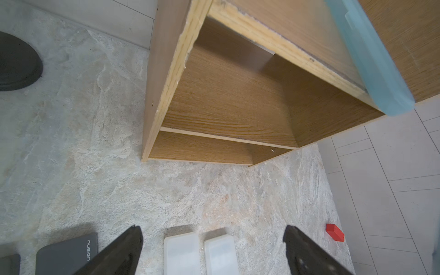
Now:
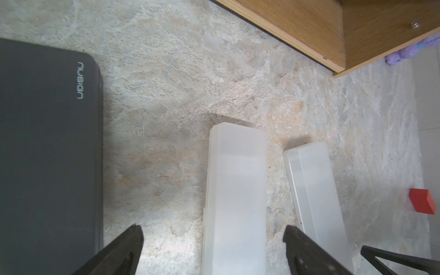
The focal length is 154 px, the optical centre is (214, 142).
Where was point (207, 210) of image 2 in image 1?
out of view
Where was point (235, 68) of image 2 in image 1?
[177, 192]
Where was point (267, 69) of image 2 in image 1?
[199, 183]
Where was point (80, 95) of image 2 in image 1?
[89, 257]
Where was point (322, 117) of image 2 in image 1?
[243, 199]
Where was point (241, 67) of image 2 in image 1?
[181, 190]
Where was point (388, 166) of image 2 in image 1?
[303, 214]
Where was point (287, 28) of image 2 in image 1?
[207, 158]
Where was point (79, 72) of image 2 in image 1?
[88, 246]
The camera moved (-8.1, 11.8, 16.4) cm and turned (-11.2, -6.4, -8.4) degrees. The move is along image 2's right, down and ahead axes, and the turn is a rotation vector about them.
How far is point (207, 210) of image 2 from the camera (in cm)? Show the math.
In image 1: out of view, so can't triangulate
Depth by eye ~ 16.1 cm
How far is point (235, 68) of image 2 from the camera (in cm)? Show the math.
In image 1: (177, 192)
Lens distortion: small, but non-square pixels can throw off triangulation
Depth by eye ~ 20.6 cm
